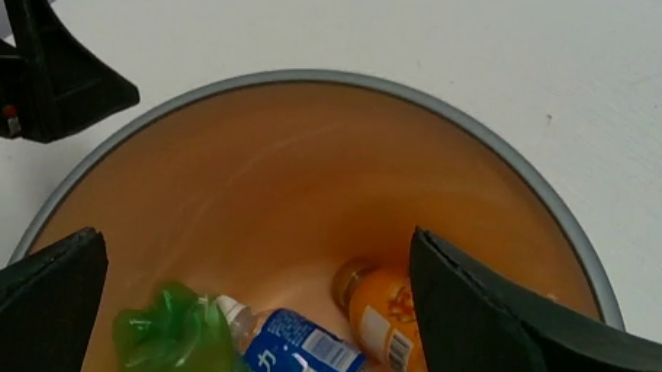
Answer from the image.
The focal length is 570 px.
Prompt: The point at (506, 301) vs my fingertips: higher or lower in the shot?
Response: Lower.

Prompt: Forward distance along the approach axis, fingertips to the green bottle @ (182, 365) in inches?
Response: Around 1.3 inches.

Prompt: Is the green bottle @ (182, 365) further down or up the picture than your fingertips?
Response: Down.

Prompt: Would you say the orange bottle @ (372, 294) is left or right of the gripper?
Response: Right.

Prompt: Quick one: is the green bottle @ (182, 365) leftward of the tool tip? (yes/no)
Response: Yes.

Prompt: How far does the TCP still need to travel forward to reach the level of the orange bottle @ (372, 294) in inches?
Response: Around 4.0 inches.

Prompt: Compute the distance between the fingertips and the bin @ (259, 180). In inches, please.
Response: Around 6.7 inches.

